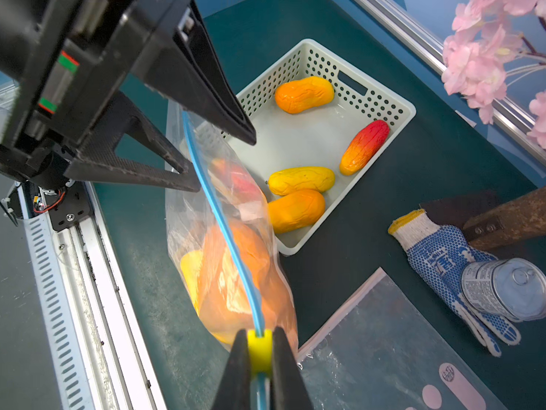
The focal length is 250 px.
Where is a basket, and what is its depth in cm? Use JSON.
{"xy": [307, 139], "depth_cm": 51.1}
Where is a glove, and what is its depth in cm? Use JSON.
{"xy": [440, 253], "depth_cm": 41.3}
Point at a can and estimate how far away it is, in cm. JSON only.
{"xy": [507, 288], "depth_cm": 33.6}
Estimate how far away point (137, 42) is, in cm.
9.7
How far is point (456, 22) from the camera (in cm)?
23.5
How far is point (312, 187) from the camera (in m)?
0.435
